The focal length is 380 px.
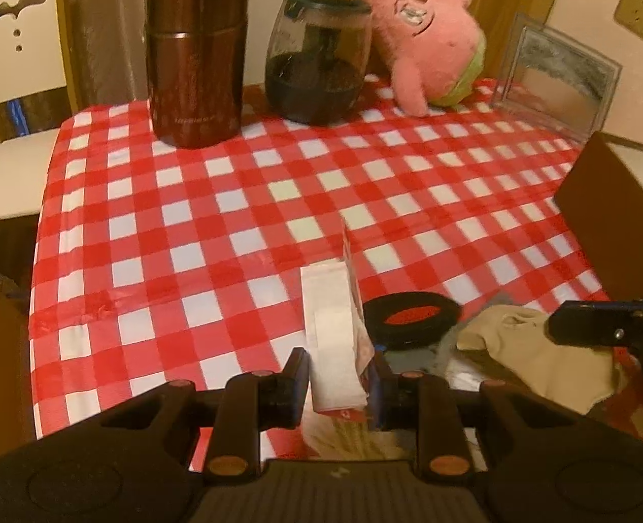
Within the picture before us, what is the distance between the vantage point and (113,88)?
108.4 cm

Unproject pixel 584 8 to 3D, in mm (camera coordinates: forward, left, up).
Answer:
(463, -490, 484)

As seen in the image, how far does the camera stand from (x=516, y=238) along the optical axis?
0.370 metres

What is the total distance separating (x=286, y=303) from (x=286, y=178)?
14.7 centimetres

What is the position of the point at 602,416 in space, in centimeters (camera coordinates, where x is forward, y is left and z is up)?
(24.9, -25.1, -14.0)

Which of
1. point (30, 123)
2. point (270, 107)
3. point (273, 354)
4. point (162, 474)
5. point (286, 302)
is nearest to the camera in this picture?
point (162, 474)

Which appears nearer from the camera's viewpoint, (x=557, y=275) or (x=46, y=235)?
(x=46, y=235)

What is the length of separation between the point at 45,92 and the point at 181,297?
1242 millimetres

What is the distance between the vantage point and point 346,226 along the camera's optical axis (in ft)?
1.158

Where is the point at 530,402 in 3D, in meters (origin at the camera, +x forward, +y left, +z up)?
(0.075, -0.049, -0.033)

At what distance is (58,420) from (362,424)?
0.706ft

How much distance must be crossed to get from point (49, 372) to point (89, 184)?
20.9 cm

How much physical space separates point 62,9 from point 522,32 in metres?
1.104

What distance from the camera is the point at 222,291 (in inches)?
11.54

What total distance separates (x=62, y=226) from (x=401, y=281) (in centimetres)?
32.6

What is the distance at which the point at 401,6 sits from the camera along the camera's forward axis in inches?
16.29

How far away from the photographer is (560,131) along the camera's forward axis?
21.12 inches

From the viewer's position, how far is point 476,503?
49mm

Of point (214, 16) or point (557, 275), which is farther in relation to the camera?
point (557, 275)

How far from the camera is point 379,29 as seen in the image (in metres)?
0.435

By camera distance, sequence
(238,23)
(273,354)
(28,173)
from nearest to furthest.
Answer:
(273,354) → (238,23) → (28,173)

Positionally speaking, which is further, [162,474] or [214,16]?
[214,16]

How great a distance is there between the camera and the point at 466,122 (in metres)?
0.506
